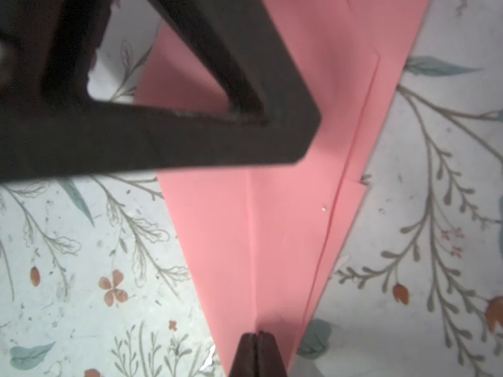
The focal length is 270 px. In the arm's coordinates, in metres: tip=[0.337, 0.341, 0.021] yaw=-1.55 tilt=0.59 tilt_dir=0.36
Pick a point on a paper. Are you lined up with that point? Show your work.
Paper: at (262, 222)
Where the gripper would land: (259, 343)
Error right in the image ≈ 0.002 m
Error up in the image ≈ 0.042 m
Image right, in the arm's axes = (cos(yaw), sin(yaw)) = (cos(-1.55), sin(-1.55)) = (0.021, -1.000)
Image up, in the arm's axes = (-sin(yaw), cos(yaw)) = (1.000, 0.021)
Move = error right · image right + error up · image up = 0.002 · (0.021, -1.000) + 0.042 · (1.000, 0.021) = (0.042, -0.001) m
New position = tip + move = (0.337, 0.341) + (0.042, -0.001) = (0.379, 0.340) m
Distance to move = √(0.042² + (-0.001)²) = 0.042 m
Lined up (within 0.02 m)? 0.042 ≥ 0.02, so no
